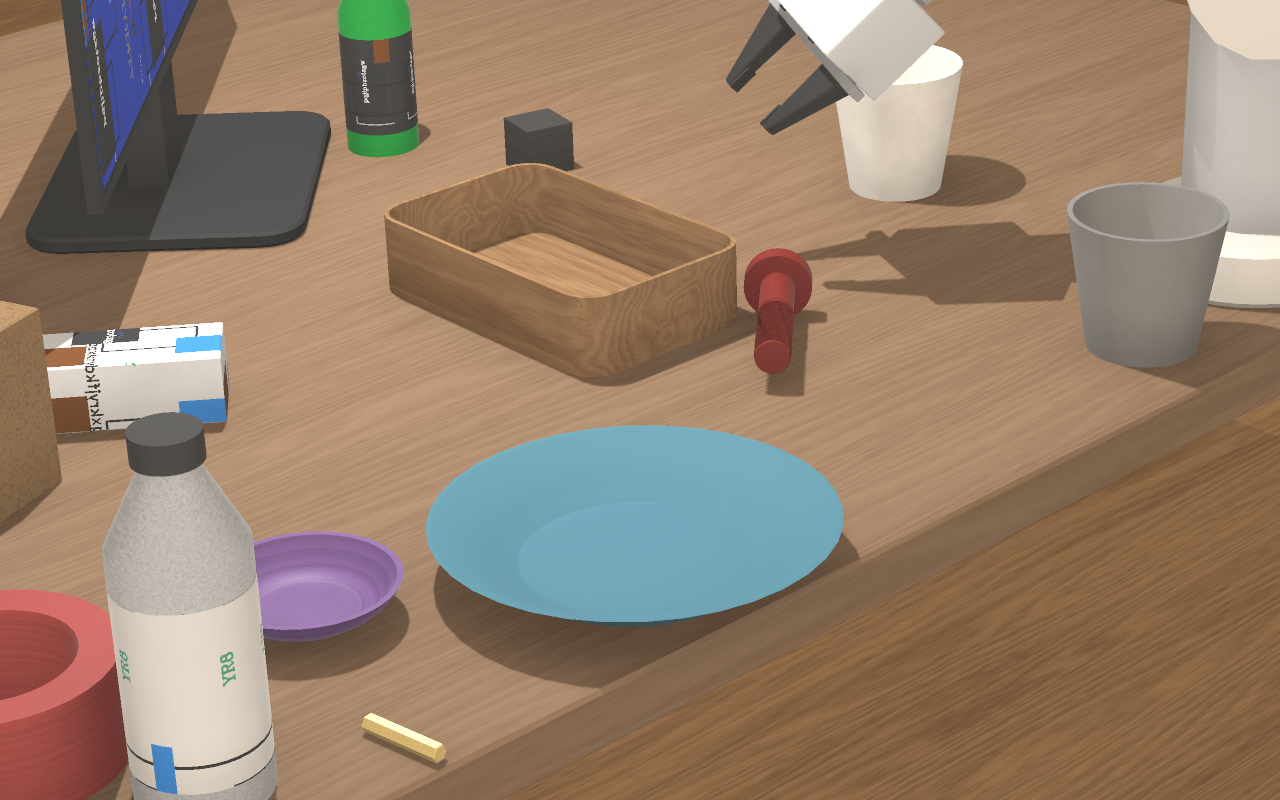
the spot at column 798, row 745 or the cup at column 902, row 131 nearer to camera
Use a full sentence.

Between the spot at column 798, row 745 and the cup at column 902, row 131, the one that comes first in depth is the cup at column 902, row 131.

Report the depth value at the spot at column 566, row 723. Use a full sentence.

Seen from the camera, the spot at column 566, row 723 lies at a depth of 1.19 metres.

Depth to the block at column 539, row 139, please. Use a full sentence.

In camera coordinates, the block at column 539, row 139 has a depth of 1.75 metres.

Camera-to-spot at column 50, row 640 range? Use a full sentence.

Relative to the camera, the spot at column 50, row 640 sits at a depth of 1.18 metres.

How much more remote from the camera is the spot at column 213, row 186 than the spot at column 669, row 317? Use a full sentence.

The range offset of the spot at column 213, row 186 beyond the spot at column 669, row 317 is 0.23 metres.

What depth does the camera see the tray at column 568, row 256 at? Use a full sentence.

From where the picture was taken, the tray at column 568, row 256 is about 1.64 metres away.

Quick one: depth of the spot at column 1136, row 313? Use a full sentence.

The range from the camera to the spot at column 1136, row 313 is 1.46 metres.

